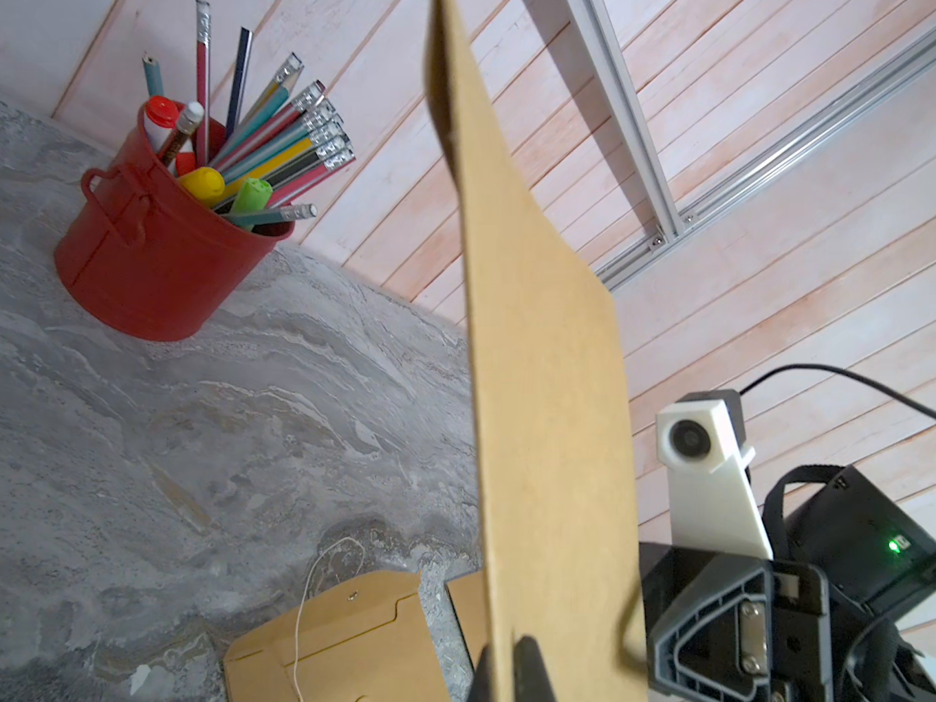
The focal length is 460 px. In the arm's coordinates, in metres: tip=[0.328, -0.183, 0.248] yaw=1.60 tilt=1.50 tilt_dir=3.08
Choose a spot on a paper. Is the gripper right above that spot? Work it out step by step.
Paper: at (564, 546)
Spot straight below the gripper: below the image
Error right in the image ~ 0.019 m
Error up in the image ~ 0.036 m
Image right, in the arm's axes = (cos(yaw), sin(yaw)) = (cos(1.60), sin(1.60)) = (-0.029, 1.000)
Image up, in the arm's axes = (-sin(yaw), cos(yaw)) = (-1.000, -0.029)
Move = error right * image right + error up * image up = 0.019 * (-0.029, 1.000) + 0.036 * (-1.000, -0.029) = (-0.037, 0.018) m
New position = tip + move = (0.328, -0.183) + (-0.037, 0.018) = (0.291, -0.165) m
Distance to move = sqrt((-0.037)**2 + 0.018**2) = 0.041 m
Lined up (within 0.02 m)? 0.041 >= 0.02, so no
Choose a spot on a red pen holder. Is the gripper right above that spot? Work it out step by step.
Red pen holder: at (152, 259)
Spot straight below the gripper: below the image
Error right in the image ~ -0.142 m
Error up in the image ~ 0.221 m
Image right, in the arm's axes = (cos(yaw), sin(yaw)) = (cos(1.60), sin(1.60)) = (-0.029, 1.000)
Image up, in the arm's axes = (-sin(yaw), cos(yaw)) = (-1.000, -0.029)
Move = error right * image right + error up * image up = -0.142 * (-0.029, 1.000) + 0.221 * (-1.000, -0.029) = (-0.217, -0.148) m
New position = tip + move = (0.328, -0.183) + (-0.217, -0.148) = (0.111, -0.331) m
Distance to move = sqrt((-0.217)**2 + (-0.148)**2) = 0.263 m
Lined up (within 0.02 m)? 0.263 >= 0.02, so no
